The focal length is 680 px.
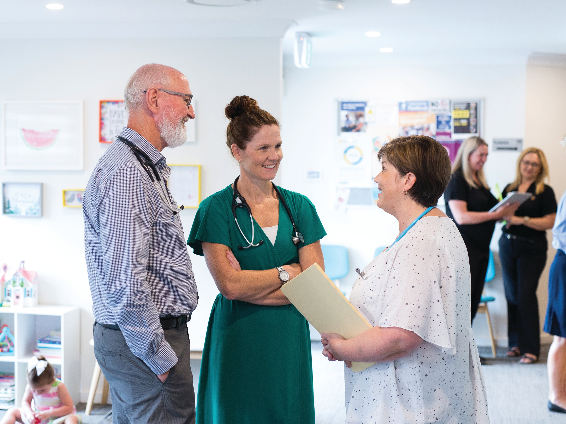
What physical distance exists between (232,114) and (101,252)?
68cm

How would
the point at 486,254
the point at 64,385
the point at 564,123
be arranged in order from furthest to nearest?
the point at 564,123 → the point at 486,254 → the point at 64,385

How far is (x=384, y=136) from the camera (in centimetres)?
613

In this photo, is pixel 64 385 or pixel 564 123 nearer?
pixel 64 385

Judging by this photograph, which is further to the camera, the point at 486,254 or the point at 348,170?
the point at 348,170

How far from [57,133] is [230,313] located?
8.81 feet

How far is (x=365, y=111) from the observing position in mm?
6109

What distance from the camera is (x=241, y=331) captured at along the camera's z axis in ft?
7.16

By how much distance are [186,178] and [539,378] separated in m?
2.92

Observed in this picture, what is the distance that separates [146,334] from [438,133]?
474cm

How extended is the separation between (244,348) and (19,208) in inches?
111

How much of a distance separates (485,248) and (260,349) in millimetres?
3264

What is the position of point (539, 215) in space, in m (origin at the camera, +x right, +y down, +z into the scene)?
(1.96, 0.02, 5.36)

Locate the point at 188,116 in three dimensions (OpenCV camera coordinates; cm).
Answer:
(-29, -29, 206)

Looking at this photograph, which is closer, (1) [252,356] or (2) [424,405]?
(2) [424,405]

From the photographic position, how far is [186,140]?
13.9ft

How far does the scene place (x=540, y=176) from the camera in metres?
5.30

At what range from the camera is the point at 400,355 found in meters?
1.66

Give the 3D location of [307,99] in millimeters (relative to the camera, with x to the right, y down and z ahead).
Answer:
(220, -1011, 6143)

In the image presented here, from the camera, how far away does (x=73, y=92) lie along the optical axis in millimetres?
4371

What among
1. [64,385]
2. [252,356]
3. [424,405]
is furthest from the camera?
[64,385]

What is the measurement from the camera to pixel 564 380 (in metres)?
4.26

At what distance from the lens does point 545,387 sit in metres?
4.81
